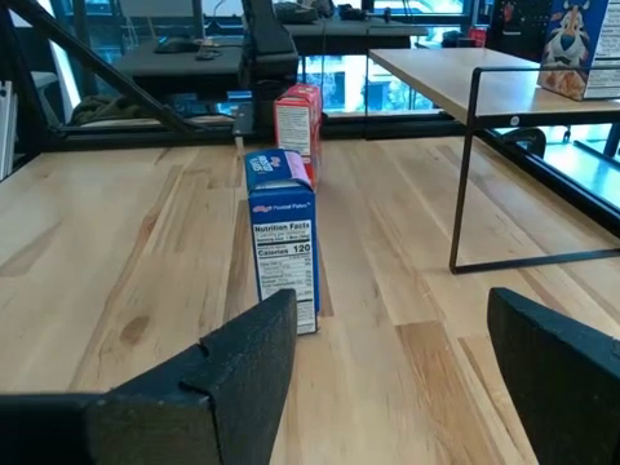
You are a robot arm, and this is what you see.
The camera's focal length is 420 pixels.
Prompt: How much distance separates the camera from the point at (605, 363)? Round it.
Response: roughly 6 cm

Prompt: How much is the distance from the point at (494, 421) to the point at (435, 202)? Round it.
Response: roughly 31 cm

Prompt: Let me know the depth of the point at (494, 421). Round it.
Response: roughly 25 cm

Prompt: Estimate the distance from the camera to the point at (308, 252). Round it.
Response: roughly 28 cm

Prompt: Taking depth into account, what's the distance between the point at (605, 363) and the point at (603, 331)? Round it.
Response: roughly 31 cm

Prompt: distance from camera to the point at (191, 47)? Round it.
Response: roughly 125 cm

